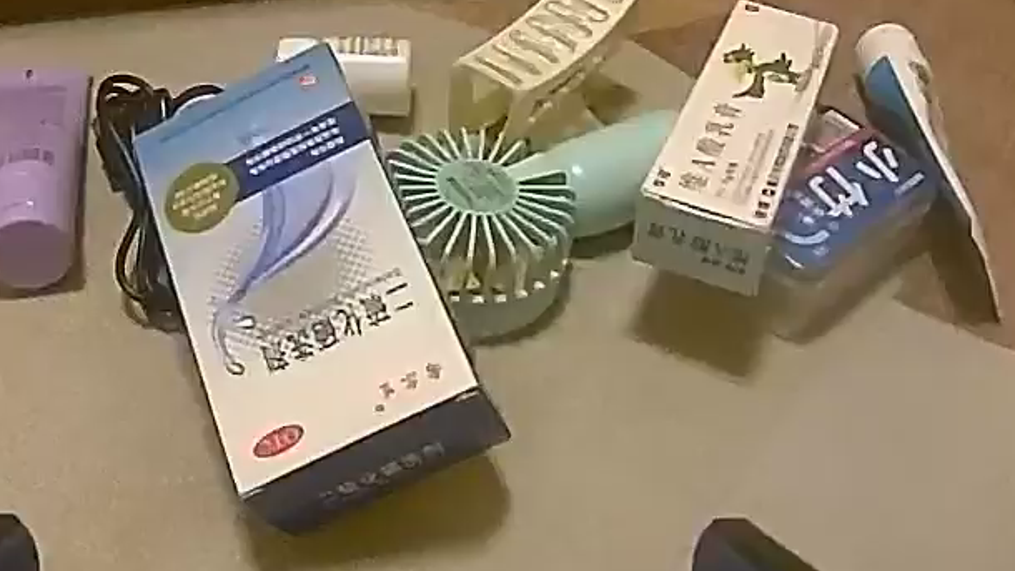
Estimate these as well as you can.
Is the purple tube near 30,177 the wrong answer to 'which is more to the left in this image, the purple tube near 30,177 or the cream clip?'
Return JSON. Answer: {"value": "no"}
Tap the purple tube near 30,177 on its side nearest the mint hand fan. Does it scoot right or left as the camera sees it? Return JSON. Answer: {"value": "left"}
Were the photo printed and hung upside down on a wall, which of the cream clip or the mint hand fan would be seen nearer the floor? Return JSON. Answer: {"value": "the cream clip"}
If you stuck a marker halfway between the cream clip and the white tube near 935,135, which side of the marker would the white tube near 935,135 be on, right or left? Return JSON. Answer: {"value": "right"}
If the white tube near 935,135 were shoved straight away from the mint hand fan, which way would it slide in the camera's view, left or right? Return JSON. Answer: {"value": "right"}
